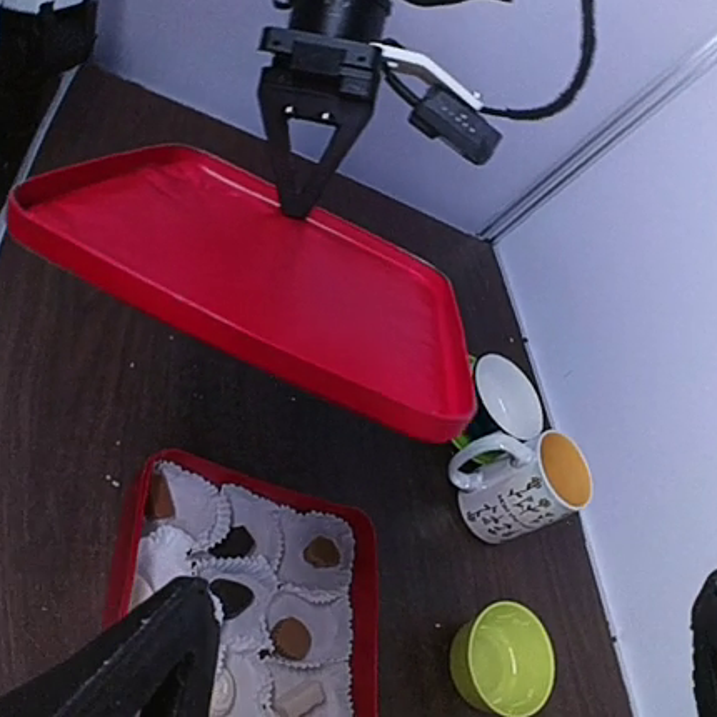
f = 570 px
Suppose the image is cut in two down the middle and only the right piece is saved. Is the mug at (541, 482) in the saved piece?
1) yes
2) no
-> 1
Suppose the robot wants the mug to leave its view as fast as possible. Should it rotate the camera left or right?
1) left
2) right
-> 1
